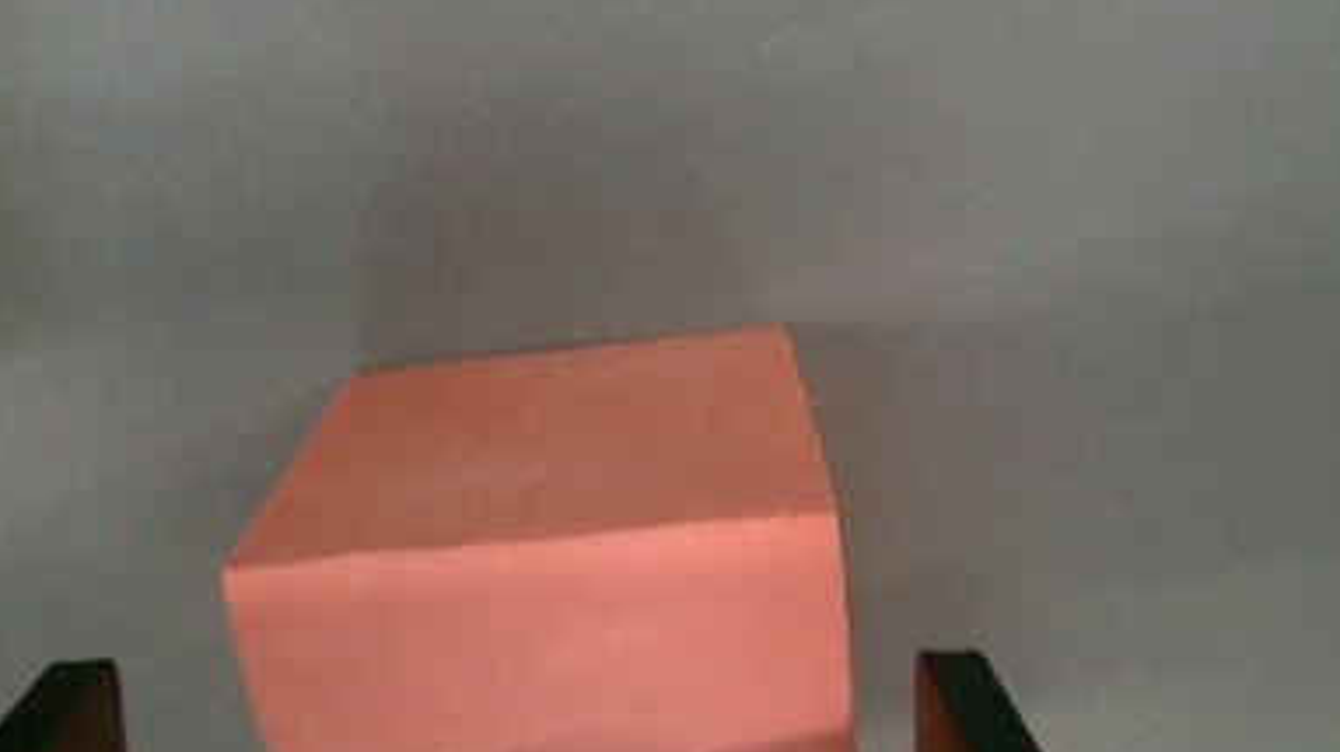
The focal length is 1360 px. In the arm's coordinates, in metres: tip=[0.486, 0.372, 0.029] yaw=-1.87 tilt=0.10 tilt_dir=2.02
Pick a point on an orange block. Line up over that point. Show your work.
Orange block: pixel (547, 659)
Going straight down, the gripper lands at: (521, 680)
Gap right in the picture ≈ 0.006 m
Gap up in the picture ≈ 0.020 m
Picture right, in the arm's axes = (cos(yaw), sin(yaw)) = (cos(-1.87), sin(-1.87)) = (-0.295, -0.956)
Picture up, in the arm's axes = (-sin(yaw), cos(yaw)) = (0.956, -0.295)
Move = gap right × picture right + gap up × picture up = 0.006 × (-0.295, -0.956) + 0.020 × (0.956, -0.295) = (0.017, -0.012) m
Goal = tip + move = (0.486, 0.372) + (0.017, -0.012) = (0.503, 0.360) m
Distance to move = √(0.017² + (-0.012)²) = 0.021 m
Lined up before moving (within 0.02 m)? 0.021 ≥ 0.02, so no
